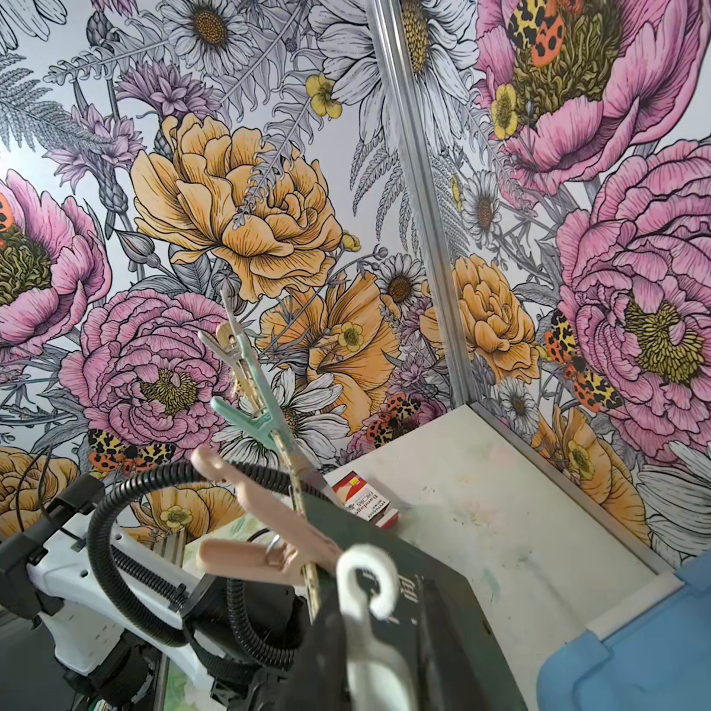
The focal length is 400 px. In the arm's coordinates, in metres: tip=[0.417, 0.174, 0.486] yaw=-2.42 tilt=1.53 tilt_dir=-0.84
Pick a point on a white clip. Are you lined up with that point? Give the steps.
White clip: at (378, 672)
Going straight down, the gripper lands at: (380, 598)
Gap right in the picture: about 0.000 m
Gap up in the picture: about -0.016 m
Picture right, in the arm's axes = (cos(yaw), sin(yaw)) = (cos(-2.42), sin(-2.42)) = (-0.751, -0.661)
Picture up, in the arm's axes = (-sin(yaw), cos(yaw)) = (0.661, -0.751)
Move = gap right * picture right + gap up * picture up = 0.000 * (-0.751, -0.661) + (-0.016) * (0.661, -0.751) = (-0.011, 0.012) m
Goal = tip + move = (0.417, 0.174) + (-0.011, 0.012) = (0.406, 0.186) m
Distance to move = sqrt((-0.011)^2 + 0.012^2) = 0.016 m
Lined up (within 0.02 m)? 0.016 < 0.02, so yes
